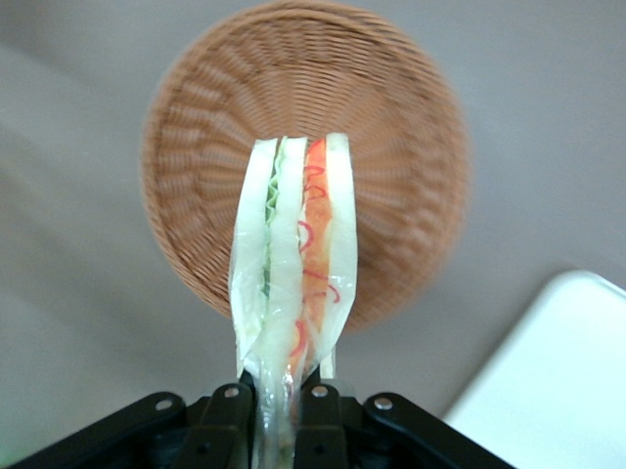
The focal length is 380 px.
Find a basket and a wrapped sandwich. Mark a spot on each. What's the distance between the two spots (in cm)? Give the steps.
Basket: pixel (391, 157), depth: about 35.8 cm
Wrapped sandwich: pixel (294, 265), depth: about 14.9 cm
Offset in the image plane: about 11.8 cm
Depth offset = 35.8 - 14.9 = 20.9 cm
Straight-line distance = sqrt(offset in the image plane^2 + depth offset^2) = sqrt(11.8^2 + 20.9^2) = 24.0 cm
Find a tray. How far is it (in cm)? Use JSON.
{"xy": [558, 382], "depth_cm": 39.0}
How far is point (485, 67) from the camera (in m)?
0.343
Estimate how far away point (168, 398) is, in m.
0.111
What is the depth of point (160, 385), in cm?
46.1
